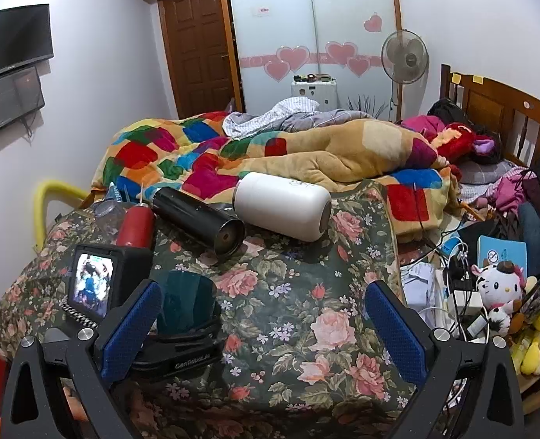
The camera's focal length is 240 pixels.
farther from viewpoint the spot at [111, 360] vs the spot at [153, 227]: The spot at [153, 227].
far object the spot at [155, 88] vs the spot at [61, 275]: The spot at [155, 88].
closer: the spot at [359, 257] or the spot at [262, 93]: The spot at [359, 257].
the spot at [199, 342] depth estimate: 18.0 centimetres.
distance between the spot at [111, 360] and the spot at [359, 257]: 37.1 centimetres.
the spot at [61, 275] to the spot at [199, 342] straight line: 43.6 centimetres.
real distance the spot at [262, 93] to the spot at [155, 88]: 127.9 centimetres.
